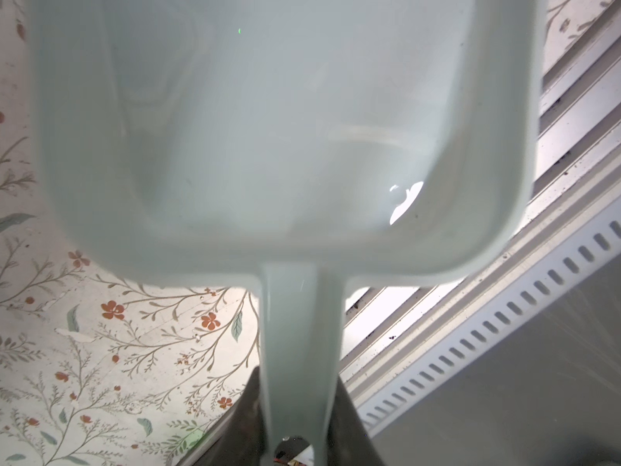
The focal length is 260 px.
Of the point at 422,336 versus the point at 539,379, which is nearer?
the point at 422,336

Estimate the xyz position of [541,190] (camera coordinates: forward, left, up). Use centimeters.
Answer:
(17.9, -14.9, 2.6)

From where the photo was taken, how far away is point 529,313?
0.707 feet

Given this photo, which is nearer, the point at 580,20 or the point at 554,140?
the point at 580,20

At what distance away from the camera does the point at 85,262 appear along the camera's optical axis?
0.598 ft

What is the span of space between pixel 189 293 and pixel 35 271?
0.116m

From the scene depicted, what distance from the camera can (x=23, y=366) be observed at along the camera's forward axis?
0.723 ft

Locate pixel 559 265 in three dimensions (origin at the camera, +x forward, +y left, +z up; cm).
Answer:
(19.8, -17.7, -2.1)

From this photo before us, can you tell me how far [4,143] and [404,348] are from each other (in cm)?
31.3

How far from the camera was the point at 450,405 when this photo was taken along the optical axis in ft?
0.845

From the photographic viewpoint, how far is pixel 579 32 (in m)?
0.145

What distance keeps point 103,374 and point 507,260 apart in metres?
0.346

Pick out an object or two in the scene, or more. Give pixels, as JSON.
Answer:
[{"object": "pan", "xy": [287, 141]}]

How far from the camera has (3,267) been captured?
0.181 metres

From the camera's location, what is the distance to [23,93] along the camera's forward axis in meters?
0.139

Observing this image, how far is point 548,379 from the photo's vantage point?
0.808 feet

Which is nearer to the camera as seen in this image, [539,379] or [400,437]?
[539,379]
